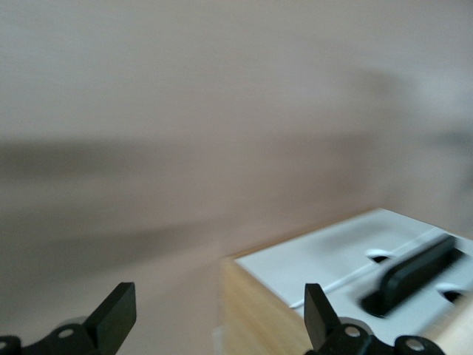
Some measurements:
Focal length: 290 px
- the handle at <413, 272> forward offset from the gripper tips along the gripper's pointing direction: 11.5 centimeters
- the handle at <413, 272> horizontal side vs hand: Right
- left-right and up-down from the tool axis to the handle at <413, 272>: Right by 18.4 centimeters, down by 3.9 centimeters
